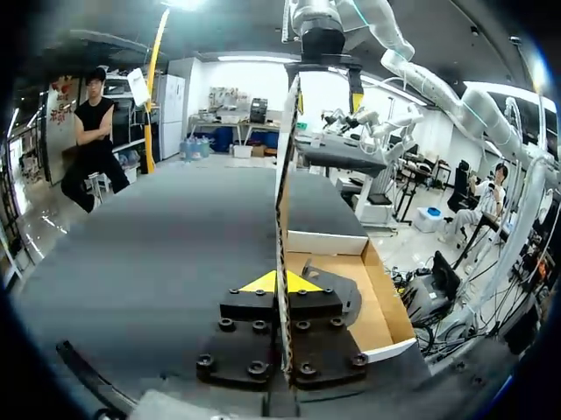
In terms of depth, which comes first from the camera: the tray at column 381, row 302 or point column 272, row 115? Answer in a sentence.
Measured from the camera, the closer of the tray at column 381, row 302 and point column 272, row 115 is the tray at column 381, row 302.

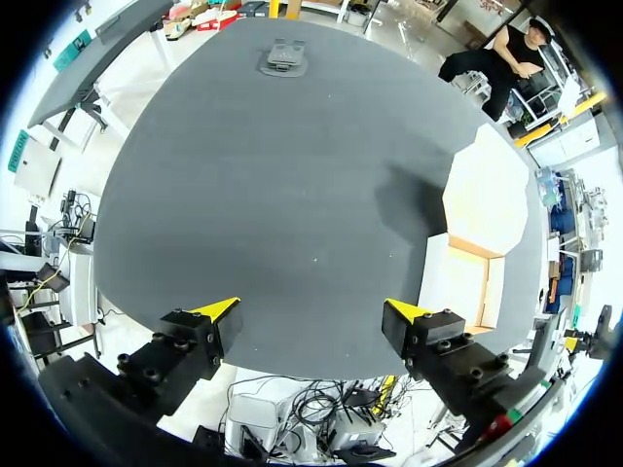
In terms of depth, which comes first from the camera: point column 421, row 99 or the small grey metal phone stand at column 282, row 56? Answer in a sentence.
Measured from the camera, the closer of point column 421, row 99 and the small grey metal phone stand at column 282, row 56 is the small grey metal phone stand at column 282, row 56.

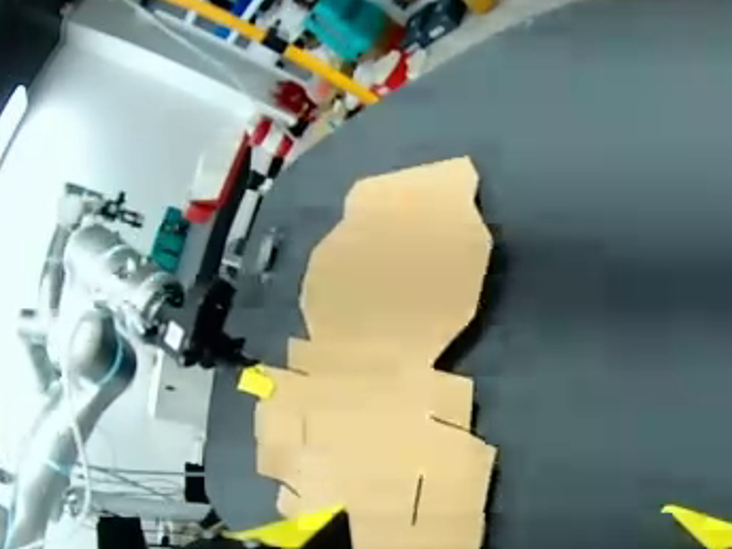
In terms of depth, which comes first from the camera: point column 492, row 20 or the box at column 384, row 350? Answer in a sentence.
Measured from the camera, the closer of point column 492, row 20 and the box at column 384, row 350 is the box at column 384, row 350.

